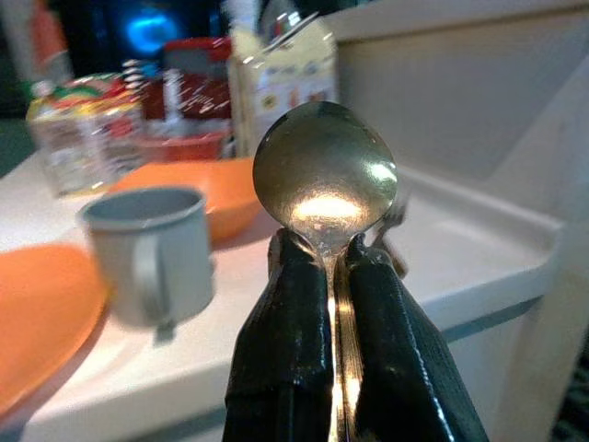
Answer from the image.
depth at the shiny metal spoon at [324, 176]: 11.0 centimeters
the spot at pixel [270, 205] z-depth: 10.9 centimeters
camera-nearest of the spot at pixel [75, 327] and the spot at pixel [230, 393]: the spot at pixel [230, 393]
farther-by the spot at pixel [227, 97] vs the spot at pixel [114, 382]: 37.0 centimeters
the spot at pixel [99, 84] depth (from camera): 59.7 centimeters
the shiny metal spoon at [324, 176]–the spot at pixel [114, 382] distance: 19.2 centimeters
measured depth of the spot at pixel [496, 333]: 37.6 centimeters
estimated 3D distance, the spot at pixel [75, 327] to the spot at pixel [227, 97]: 43.4 centimeters
